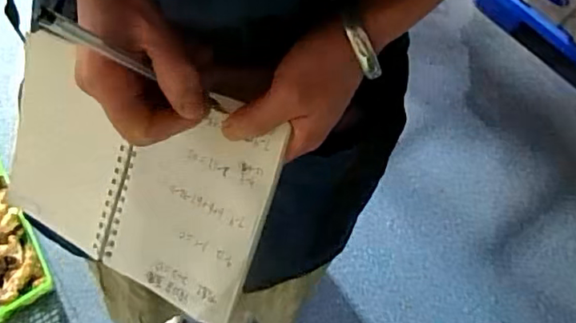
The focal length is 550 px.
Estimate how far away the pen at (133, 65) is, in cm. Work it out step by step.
Edges: (38, 17), (229, 112)
Actual span across the view: about 12.4 cm
Apparent span = sqrt((229 - 38)^2 + (112 - 17)^2) = 213 px
Distance = focal length * actual span / apparent span = 550 * 12.4 / 213 = 32.0 cm
